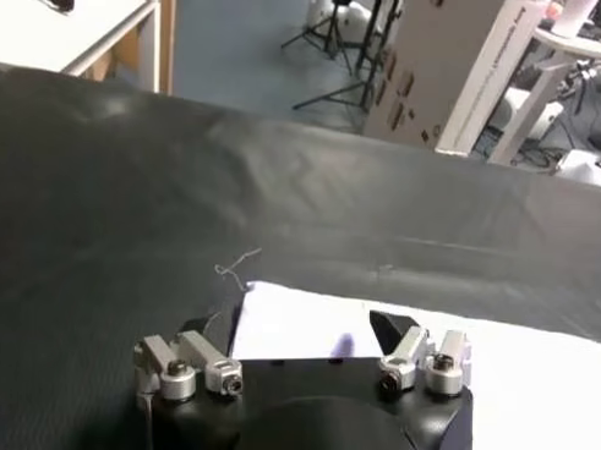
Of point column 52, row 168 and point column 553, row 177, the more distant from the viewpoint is point column 553, row 177.
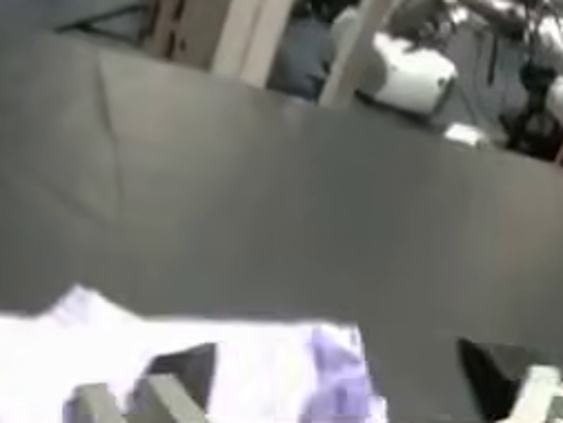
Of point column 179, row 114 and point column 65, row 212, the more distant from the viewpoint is point column 179, row 114.
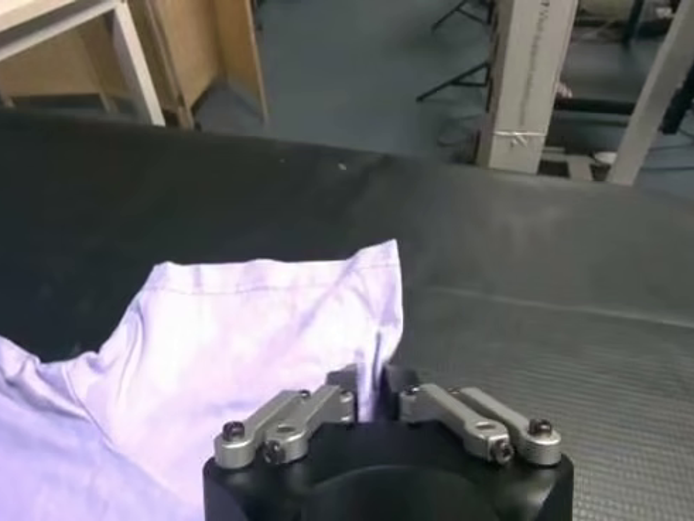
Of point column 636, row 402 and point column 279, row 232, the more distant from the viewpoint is point column 279, row 232.
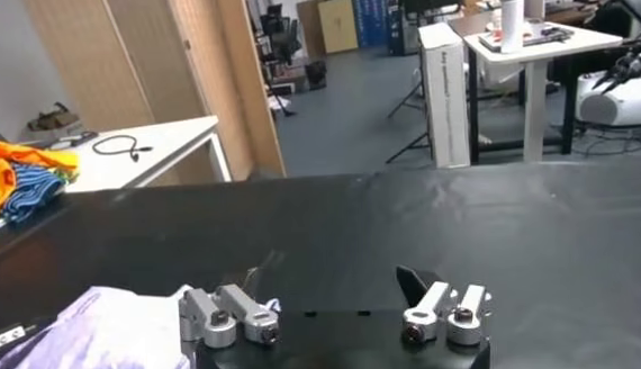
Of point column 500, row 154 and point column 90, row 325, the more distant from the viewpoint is point column 500, row 154.
